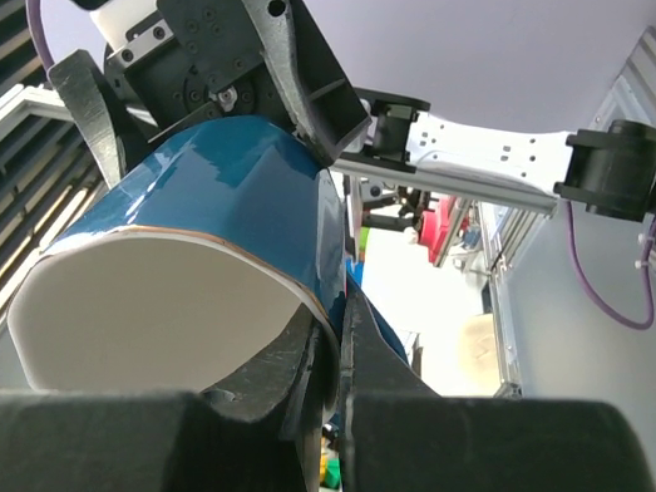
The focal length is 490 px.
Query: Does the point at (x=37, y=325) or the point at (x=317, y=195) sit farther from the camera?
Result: point at (x=317, y=195)
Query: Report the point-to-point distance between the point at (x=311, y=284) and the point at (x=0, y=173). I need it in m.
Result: 3.00
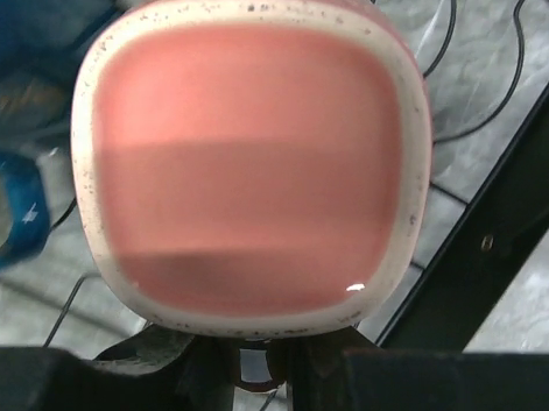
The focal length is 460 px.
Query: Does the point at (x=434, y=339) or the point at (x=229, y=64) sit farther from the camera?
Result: point at (x=434, y=339)
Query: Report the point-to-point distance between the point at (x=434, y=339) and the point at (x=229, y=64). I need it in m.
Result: 0.16
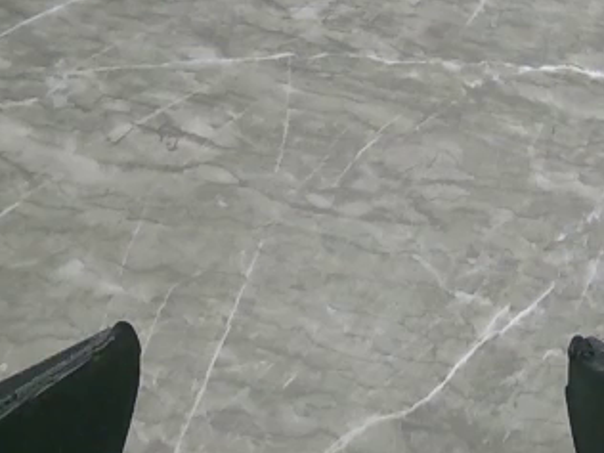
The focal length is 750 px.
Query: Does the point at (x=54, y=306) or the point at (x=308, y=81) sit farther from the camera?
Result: point at (x=308, y=81)
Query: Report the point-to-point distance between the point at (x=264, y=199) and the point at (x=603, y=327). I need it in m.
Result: 0.13
